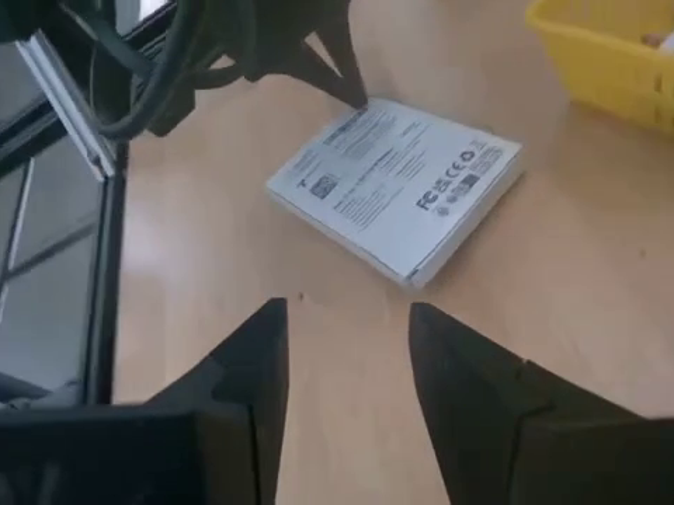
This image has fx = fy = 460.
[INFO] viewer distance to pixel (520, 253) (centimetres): 20.3
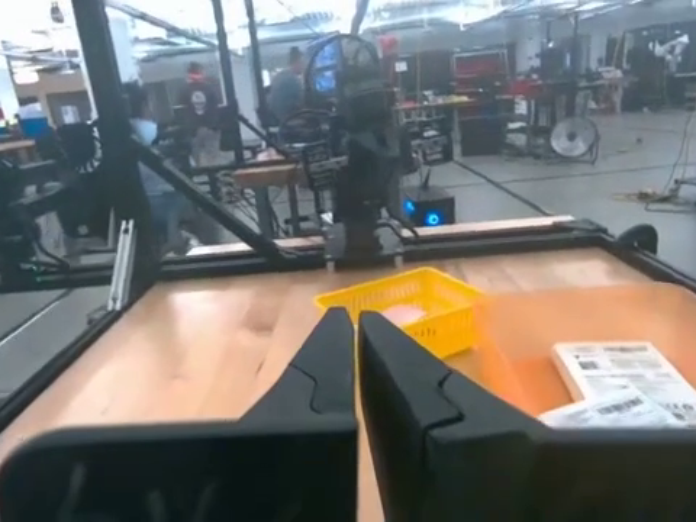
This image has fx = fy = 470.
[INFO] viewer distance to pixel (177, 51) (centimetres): 263.7
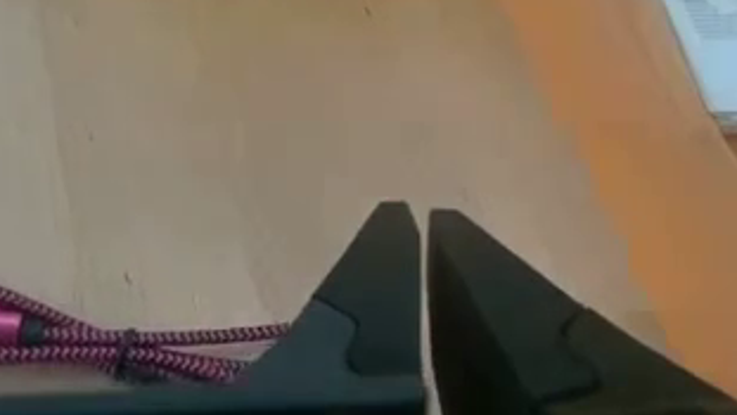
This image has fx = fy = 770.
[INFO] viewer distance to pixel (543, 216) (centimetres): 25.6
